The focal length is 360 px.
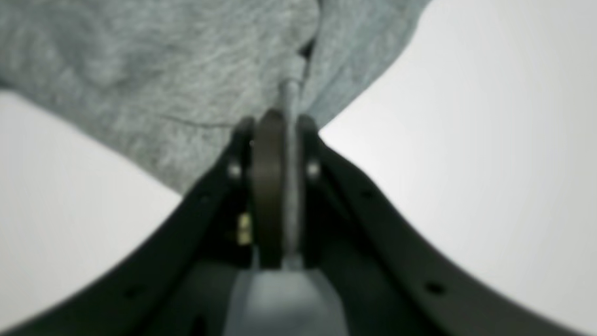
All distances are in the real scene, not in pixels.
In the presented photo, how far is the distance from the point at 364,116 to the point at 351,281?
6.5 centimetres

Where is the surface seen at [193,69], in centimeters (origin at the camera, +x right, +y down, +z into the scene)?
(-3.6, -3.4, 12.2)

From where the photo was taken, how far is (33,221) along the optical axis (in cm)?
13.2

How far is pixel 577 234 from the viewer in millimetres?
126

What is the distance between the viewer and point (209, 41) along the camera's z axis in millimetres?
123

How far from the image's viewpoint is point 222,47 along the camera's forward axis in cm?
12.3

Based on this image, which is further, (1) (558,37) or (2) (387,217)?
(1) (558,37)

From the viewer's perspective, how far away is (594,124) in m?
0.130

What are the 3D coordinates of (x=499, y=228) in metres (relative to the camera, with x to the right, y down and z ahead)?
(0.069, 0.021, 0.126)

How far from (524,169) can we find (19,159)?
187mm

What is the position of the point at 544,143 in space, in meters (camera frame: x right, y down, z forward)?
(0.087, -0.009, 0.129)

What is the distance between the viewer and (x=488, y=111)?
13.0 cm

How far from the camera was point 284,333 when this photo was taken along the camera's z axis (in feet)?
0.415

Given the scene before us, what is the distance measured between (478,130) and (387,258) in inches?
3.42

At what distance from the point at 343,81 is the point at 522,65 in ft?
0.222

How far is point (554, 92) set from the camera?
131 millimetres

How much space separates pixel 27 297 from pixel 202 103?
97 mm

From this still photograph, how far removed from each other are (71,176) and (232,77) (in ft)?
0.242

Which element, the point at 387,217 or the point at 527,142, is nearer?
the point at 387,217

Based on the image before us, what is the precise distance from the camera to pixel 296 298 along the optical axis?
0.128 m
